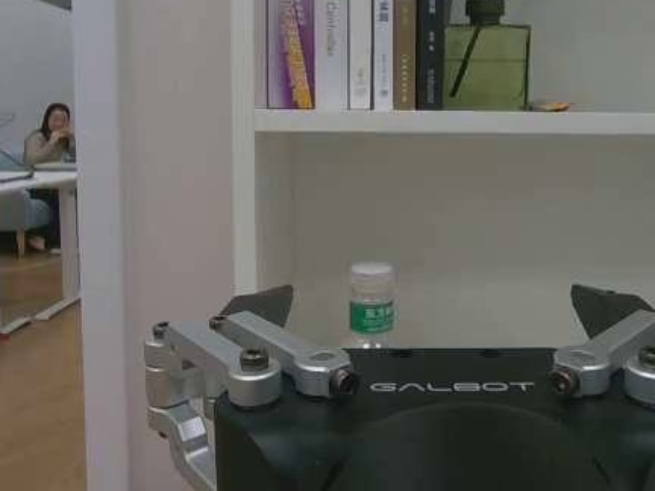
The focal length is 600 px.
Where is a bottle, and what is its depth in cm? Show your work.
Pixel: (372, 279)
Edge pixels: (349, 304), (393, 307)
Size in the image = √((393 − 349)² + (307 − 304)²) = 44 px
Real size ≈ 4.0 cm
Distance = focal length × real size / size in the image = 600 × 4.0 / 44 = 54.5 cm
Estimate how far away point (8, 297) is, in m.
3.338
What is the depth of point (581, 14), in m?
0.736
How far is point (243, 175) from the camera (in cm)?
48.9
